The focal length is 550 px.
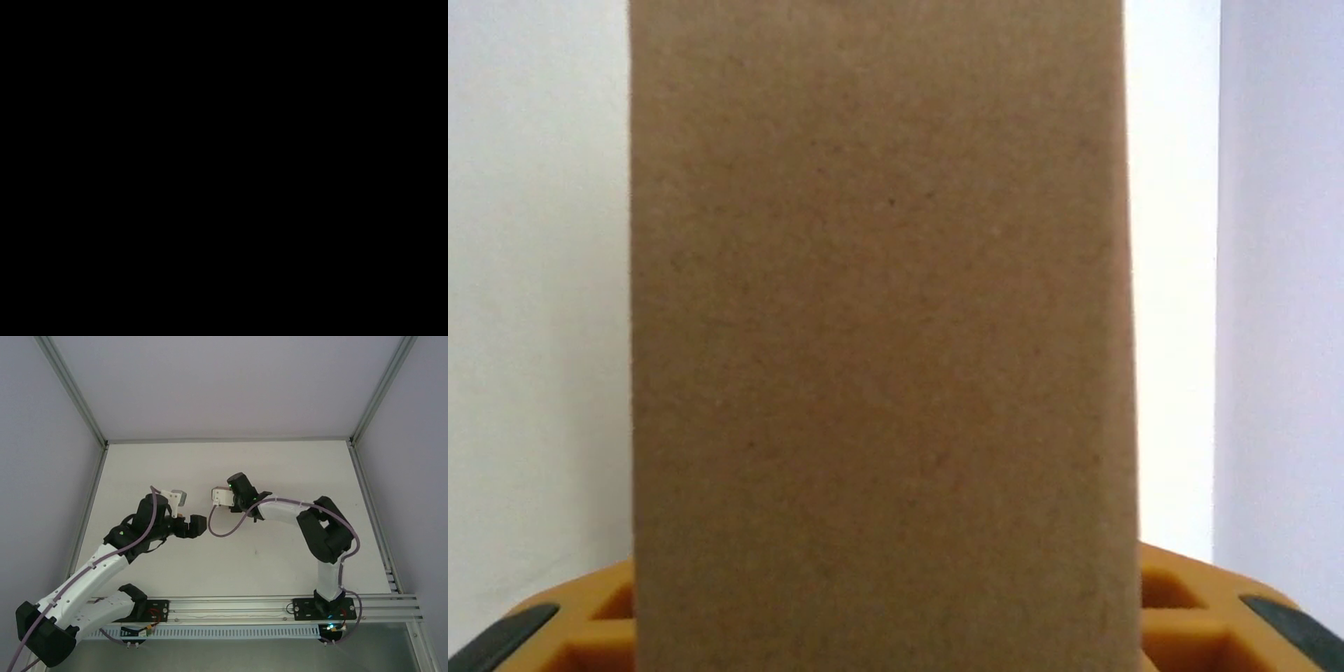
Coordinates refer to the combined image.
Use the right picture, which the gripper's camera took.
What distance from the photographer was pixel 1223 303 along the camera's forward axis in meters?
0.356

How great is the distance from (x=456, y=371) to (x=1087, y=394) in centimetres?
10.4

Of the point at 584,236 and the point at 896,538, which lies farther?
the point at 584,236

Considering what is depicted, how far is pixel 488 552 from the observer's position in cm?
9.9

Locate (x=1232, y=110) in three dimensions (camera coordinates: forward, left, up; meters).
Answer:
(0.332, -0.205, 0.138)

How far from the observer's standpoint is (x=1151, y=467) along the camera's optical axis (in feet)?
0.969

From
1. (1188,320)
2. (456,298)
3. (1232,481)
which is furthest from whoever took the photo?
(1232,481)

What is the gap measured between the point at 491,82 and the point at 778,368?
0.089 meters

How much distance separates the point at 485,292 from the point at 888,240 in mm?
87

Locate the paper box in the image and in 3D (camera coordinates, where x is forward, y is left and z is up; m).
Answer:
[883, 309], at (0.047, 0.001, 0.002)

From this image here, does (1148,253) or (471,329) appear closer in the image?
(471,329)

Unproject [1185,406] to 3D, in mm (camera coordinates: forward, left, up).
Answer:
(322, -170, -42)

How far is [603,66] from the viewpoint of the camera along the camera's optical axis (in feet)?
0.342

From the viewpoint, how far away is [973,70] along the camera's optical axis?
4.7 centimetres

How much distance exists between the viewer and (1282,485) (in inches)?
14.11

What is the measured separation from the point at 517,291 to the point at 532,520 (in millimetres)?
44

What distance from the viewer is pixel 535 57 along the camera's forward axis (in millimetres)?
97

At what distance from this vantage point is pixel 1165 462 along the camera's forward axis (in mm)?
309
